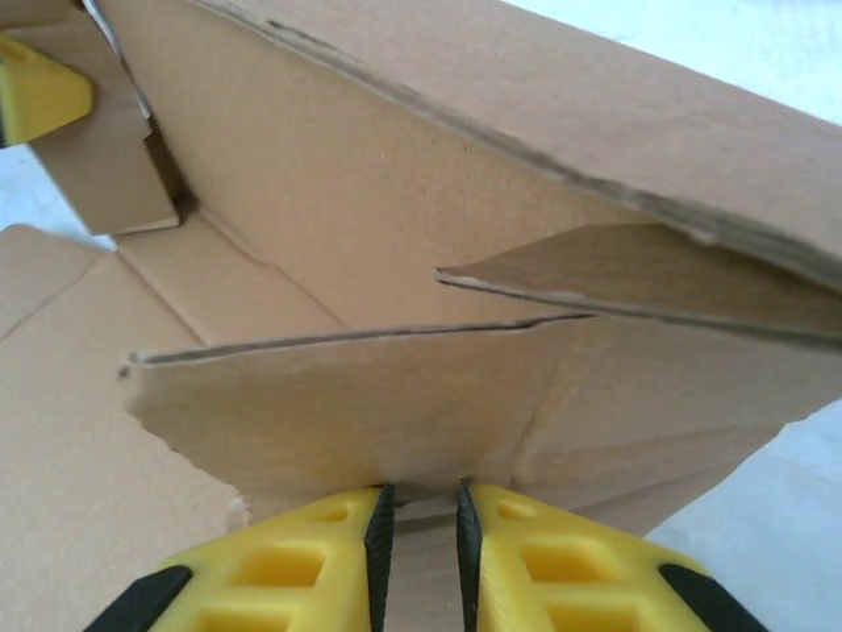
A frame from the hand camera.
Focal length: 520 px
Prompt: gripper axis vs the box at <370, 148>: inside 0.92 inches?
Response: no

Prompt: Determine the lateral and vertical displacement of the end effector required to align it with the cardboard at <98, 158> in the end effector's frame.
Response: Move 6.0 inches to the left and 1.3 inches up.

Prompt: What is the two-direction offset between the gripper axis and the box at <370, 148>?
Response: The sideways and vertical offset from the gripper's axis to the box at <370, 148> is 0.5 inches to the left and 2.1 inches up.

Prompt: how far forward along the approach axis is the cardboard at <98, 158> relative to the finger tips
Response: 7.1 inches from the fingertips.

